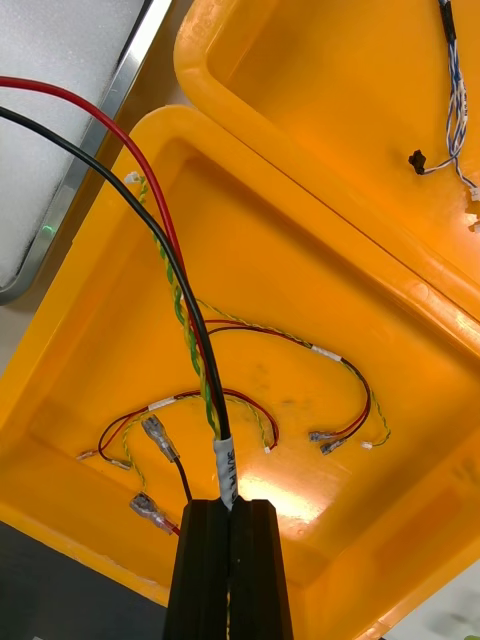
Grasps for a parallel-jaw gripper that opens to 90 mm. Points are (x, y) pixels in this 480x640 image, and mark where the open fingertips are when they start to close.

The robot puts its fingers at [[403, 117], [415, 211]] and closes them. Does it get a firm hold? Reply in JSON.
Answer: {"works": false, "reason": "blocked"}

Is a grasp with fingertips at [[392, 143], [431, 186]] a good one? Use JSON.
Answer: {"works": true}

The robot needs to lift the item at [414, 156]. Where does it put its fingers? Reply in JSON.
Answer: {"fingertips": [[385, 141], [440, 187]]}

